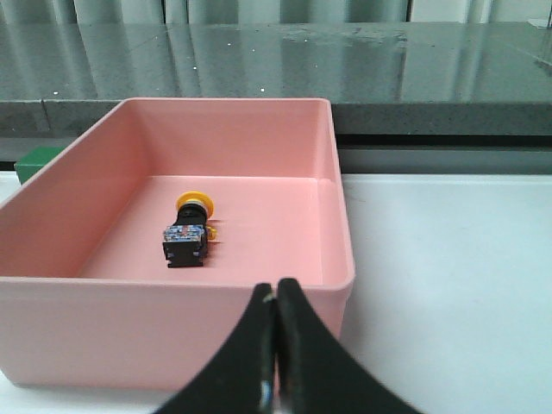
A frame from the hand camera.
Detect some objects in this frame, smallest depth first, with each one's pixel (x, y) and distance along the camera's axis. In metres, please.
pink plastic bin: [89, 296], 0.233 m
black and yellow object: [185, 241], 0.375 m
green box: [39, 157], 0.486 m

